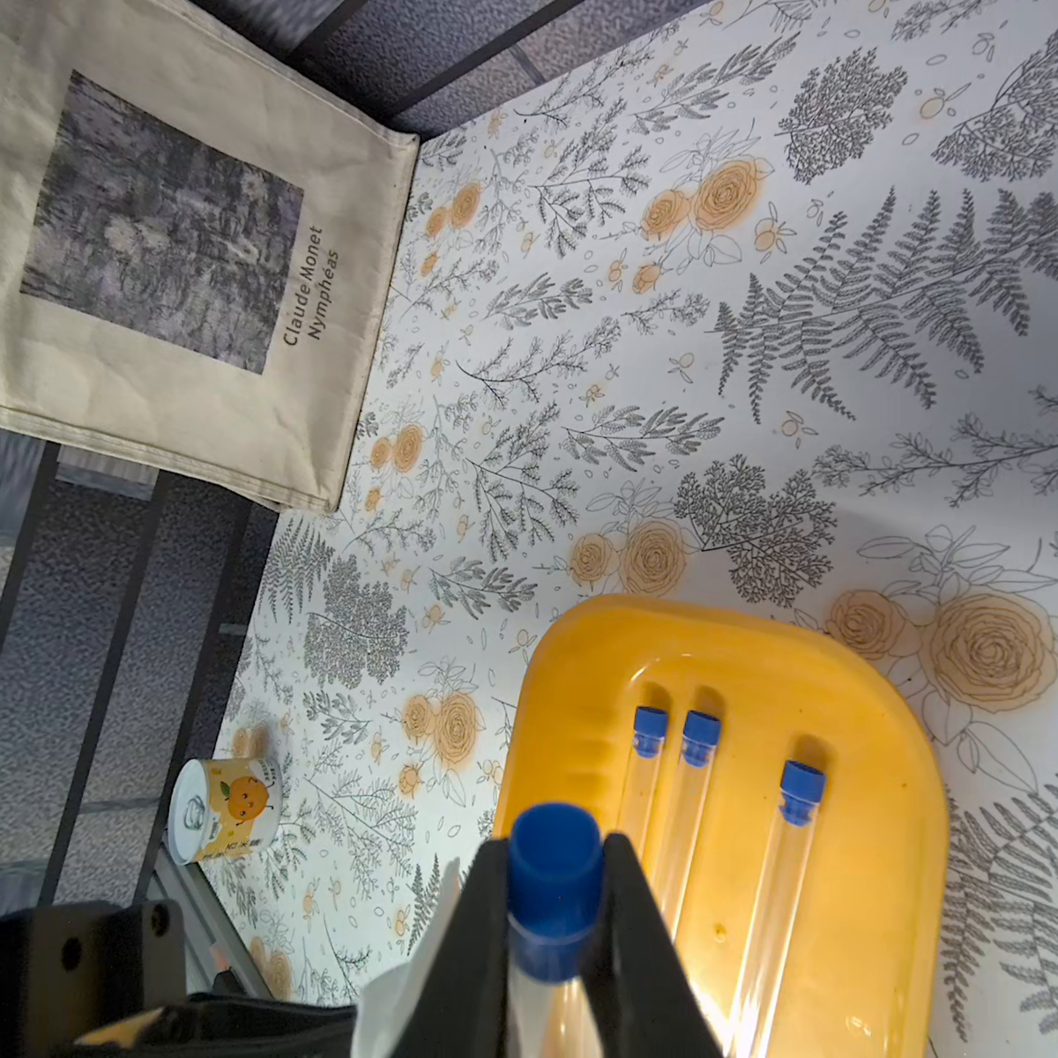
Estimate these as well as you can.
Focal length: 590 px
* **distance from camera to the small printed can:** 473 mm.
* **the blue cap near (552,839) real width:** 13 mm.
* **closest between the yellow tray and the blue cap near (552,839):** The blue cap.
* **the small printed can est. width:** 89 mm.
